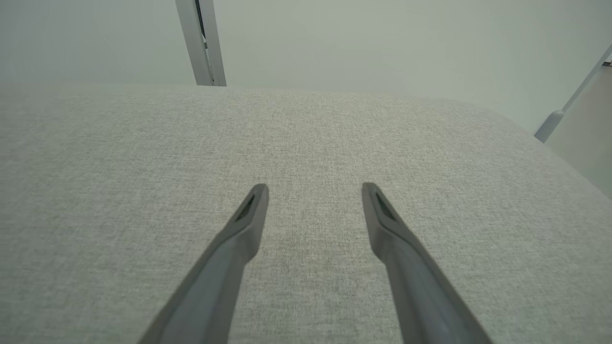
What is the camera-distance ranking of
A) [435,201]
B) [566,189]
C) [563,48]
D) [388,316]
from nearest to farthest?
[388,316]
[435,201]
[566,189]
[563,48]

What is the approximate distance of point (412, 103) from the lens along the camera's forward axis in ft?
0.991

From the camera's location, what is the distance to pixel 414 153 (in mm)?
213

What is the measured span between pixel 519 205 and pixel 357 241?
0.137 meters

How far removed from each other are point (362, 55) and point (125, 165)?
522mm

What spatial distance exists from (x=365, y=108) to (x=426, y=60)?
1.272 ft

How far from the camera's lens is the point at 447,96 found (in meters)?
0.602

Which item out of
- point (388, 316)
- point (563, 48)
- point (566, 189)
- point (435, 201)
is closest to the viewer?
point (388, 316)

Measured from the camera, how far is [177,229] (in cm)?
13.8

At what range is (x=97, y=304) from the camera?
0.106m

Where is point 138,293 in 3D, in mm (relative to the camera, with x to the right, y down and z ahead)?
(-81, 59, 111)

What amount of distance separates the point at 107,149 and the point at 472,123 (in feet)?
1.207

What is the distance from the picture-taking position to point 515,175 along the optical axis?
0.668 ft

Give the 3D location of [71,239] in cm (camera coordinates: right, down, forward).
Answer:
(-13.3, 3.8, 12.8)

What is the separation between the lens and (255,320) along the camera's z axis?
10.8 centimetres

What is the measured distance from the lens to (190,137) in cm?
20.4

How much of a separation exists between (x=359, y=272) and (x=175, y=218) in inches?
4.39

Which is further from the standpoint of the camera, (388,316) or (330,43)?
(330,43)

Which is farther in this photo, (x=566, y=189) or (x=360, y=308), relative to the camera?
(x=566, y=189)

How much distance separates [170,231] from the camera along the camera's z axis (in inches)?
5.36

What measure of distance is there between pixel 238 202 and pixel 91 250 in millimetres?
82

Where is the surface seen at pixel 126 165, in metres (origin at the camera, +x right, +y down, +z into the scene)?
(-0.133, -0.005, 0.173)

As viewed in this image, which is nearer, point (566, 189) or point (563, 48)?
point (566, 189)
